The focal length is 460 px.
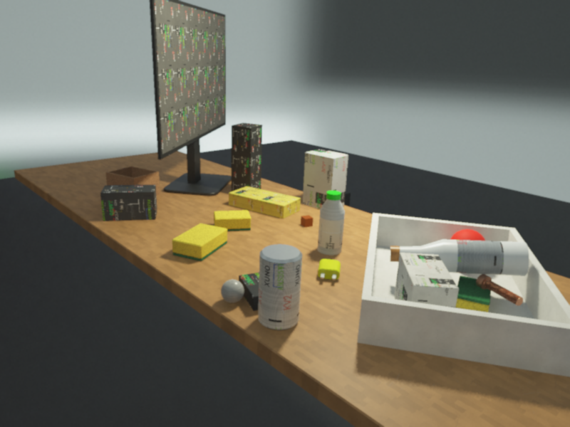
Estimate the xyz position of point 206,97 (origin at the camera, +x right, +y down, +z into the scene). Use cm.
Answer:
(-24.8, -36.5, 144.8)

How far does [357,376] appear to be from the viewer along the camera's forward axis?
0.625 metres

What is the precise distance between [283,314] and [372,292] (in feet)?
0.692

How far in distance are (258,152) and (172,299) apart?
1.497 meters

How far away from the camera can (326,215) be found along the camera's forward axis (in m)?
0.972

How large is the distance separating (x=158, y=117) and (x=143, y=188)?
18.3 centimetres

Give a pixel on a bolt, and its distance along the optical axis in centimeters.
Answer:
(491, 286), 79.6 centimeters

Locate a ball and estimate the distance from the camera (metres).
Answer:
(232, 291), 0.772 metres

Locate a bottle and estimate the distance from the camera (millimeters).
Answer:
(474, 256), 804 millimeters

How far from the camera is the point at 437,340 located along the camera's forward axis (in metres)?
0.668

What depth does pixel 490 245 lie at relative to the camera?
0.808m

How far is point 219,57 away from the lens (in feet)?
5.078

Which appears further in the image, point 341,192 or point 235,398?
point 235,398

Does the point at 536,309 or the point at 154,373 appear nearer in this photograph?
the point at 536,309

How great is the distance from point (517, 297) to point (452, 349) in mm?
176

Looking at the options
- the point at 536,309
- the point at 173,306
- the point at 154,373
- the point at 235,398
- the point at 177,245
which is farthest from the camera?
the point at 173,306

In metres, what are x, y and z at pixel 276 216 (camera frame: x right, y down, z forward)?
(-0.023, 0.008, 1.214)

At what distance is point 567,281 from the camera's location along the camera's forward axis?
0.922 meters

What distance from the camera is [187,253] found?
3.112 feet

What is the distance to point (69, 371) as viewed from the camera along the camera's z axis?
6.501 ft
